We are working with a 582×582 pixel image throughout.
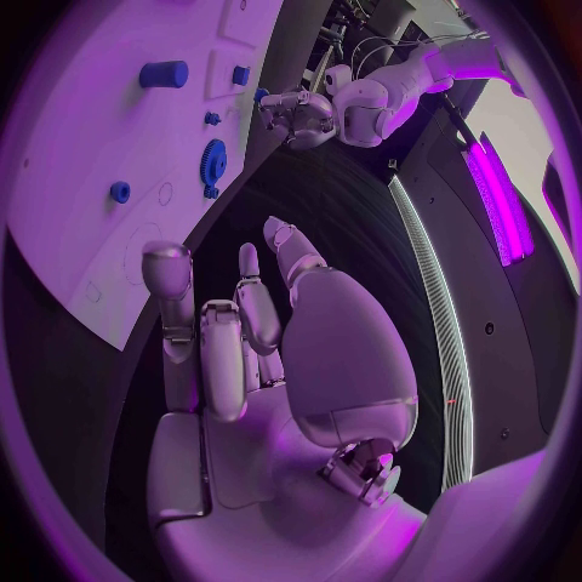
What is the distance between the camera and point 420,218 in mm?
1586

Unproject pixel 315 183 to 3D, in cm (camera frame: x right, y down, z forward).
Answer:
(24.5, -73.0, 125.2)

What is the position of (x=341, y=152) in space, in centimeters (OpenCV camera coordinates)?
(86.9, -178.1, 216.0)

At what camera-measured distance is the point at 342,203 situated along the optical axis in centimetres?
128.3

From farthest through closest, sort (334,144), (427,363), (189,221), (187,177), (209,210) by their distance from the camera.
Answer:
(334,144), (427,363), (209,210), (189,221), (187,177)

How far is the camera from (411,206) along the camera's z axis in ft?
5.749

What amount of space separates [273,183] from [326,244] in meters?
0.494

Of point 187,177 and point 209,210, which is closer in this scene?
point 187,177

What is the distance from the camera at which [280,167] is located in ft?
3.812

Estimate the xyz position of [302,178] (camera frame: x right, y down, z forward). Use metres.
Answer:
(0.128, -0.734, 1.204)

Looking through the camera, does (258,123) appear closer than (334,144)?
Yes

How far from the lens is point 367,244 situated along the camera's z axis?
45.36 inches

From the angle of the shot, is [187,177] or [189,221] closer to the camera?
[187,177]

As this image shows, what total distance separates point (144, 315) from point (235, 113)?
0.295 meters

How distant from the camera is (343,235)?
1.065m

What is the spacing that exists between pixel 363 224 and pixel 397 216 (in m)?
1.067

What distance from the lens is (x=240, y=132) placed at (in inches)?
10.19

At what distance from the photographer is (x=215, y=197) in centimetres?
24.2

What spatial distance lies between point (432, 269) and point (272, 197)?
1592 millimetres

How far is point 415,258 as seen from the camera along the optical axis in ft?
4.869

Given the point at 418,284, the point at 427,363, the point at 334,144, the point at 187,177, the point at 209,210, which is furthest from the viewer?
the point at 334,144

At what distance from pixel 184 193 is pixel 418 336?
1.396 meters

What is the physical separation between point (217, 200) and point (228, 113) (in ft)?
0.495
